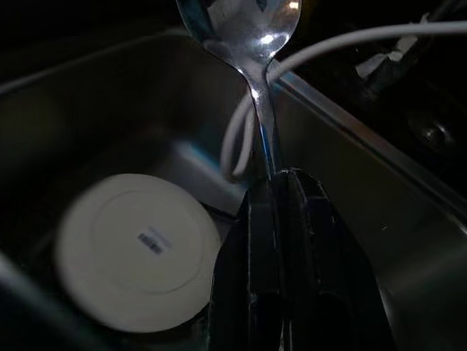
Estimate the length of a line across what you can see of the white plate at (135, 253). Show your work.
Physical size ~ 20.0 cm
Edges: (118, 330), (153, 176)
Apparent size = sqrt((153 - 118)**2 + (330 - 176)**2) = 158 px
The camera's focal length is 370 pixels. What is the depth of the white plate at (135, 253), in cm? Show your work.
Depth = focal length * physical size / apparent size = 370 * 20.0 / 158 = 46.8 cm
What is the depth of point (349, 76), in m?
0.56
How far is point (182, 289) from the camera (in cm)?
42.3
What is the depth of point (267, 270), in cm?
6.9
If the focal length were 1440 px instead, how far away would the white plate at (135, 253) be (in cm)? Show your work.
Depth = focal length * physical size / apparent size = 1440 * 20.0 / 158 = 182.3 cm
